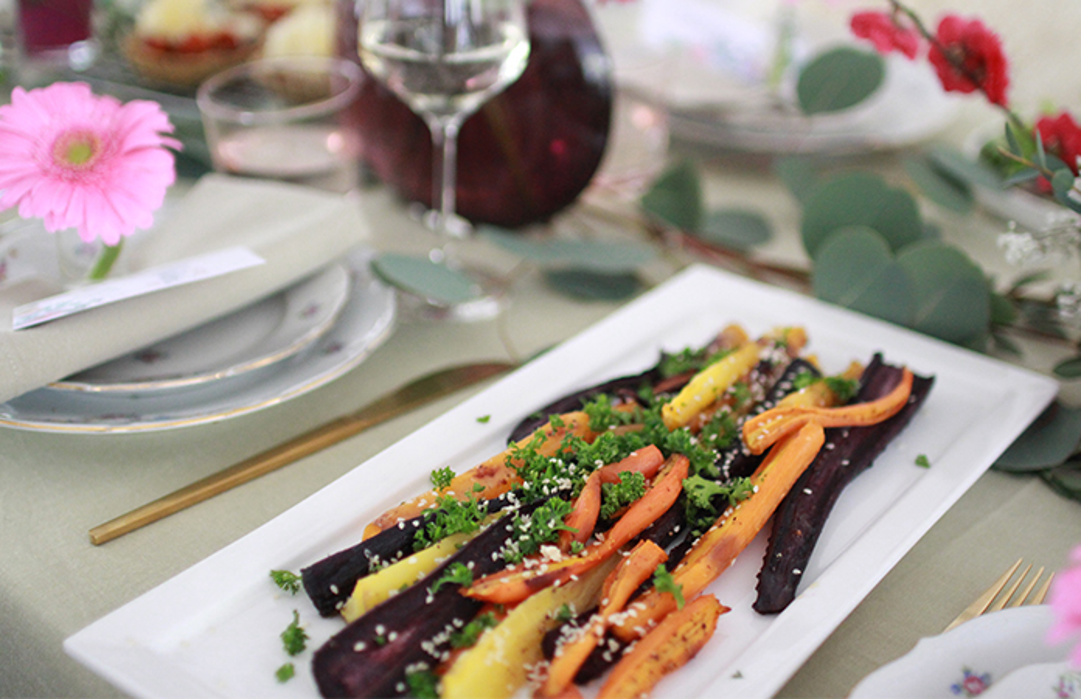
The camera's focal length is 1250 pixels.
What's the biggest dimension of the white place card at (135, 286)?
approximately 114 mm

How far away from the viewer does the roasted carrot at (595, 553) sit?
approximately 469 mm

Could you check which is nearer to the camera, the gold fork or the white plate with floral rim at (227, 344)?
the gold fork

